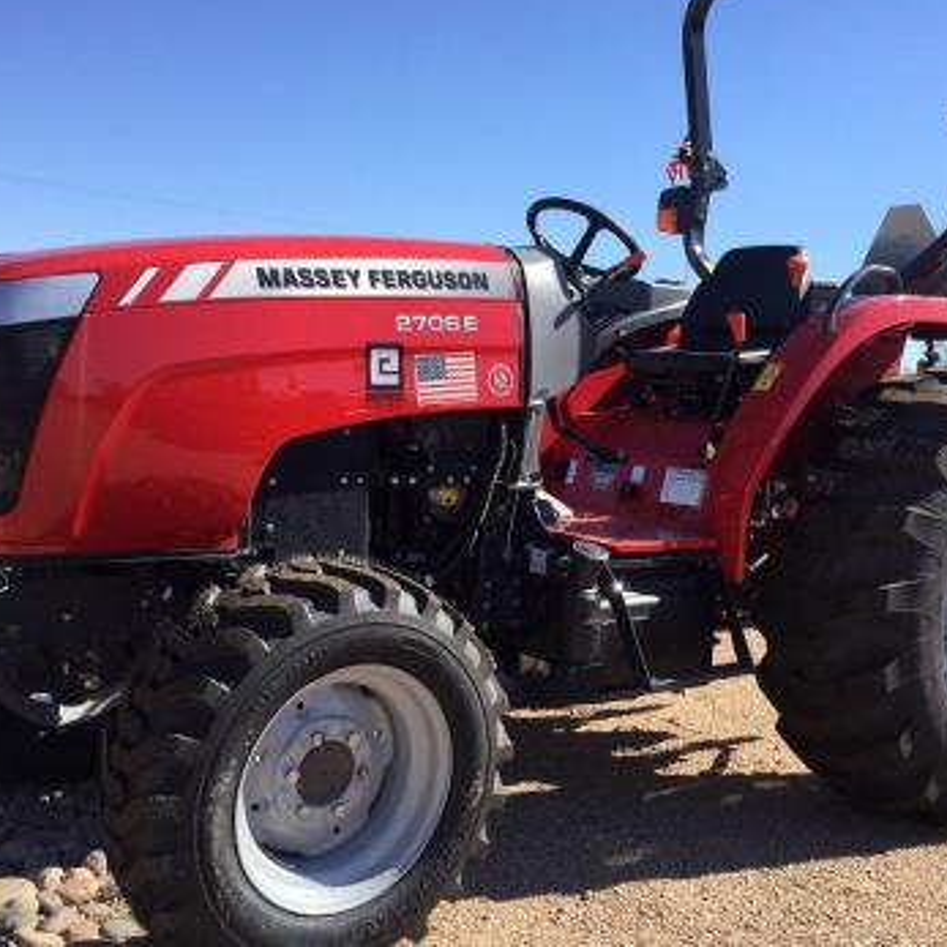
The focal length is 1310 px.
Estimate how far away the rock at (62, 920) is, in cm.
298.6
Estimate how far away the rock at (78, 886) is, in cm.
319.7
